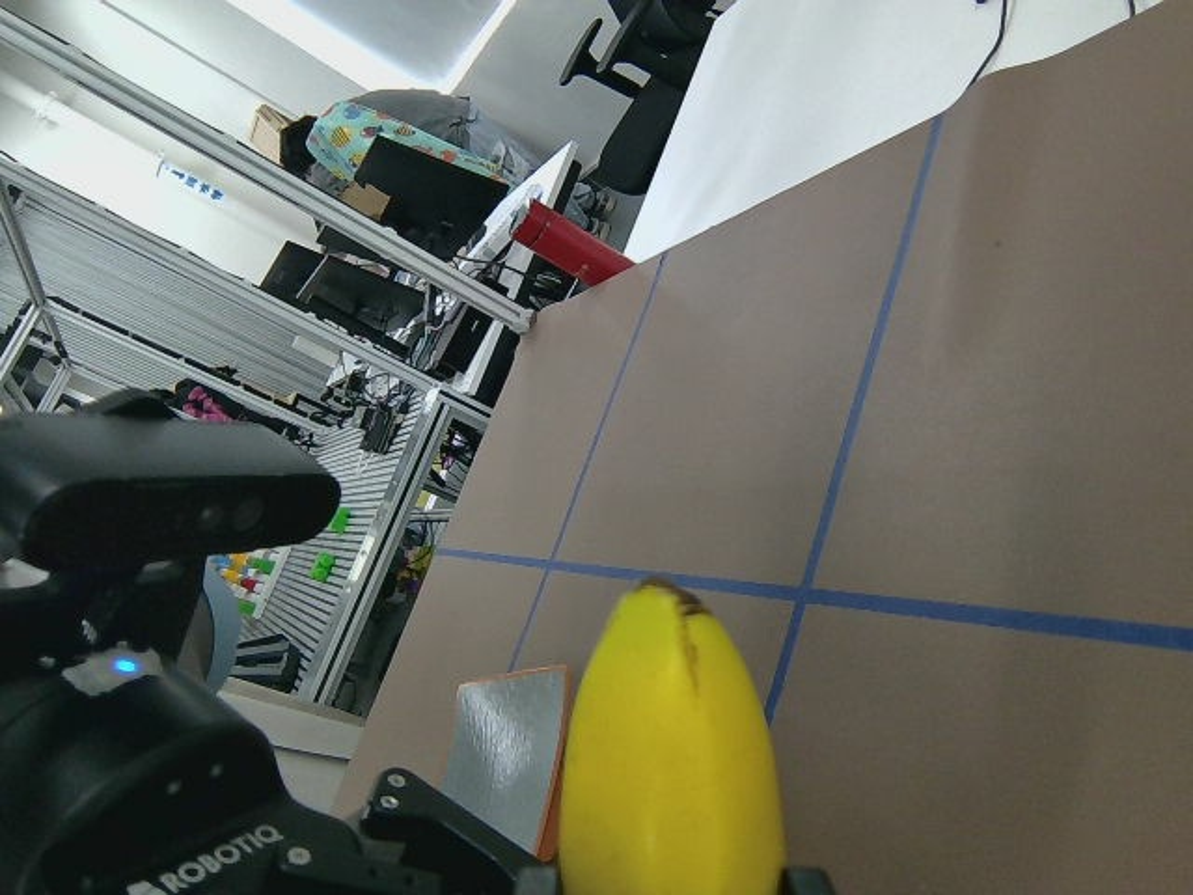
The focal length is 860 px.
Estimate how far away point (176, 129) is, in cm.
114.5
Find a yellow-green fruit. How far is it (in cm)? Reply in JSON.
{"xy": [668, 812], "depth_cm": 13.7}
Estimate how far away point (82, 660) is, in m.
0.21
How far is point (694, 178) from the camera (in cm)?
134.3
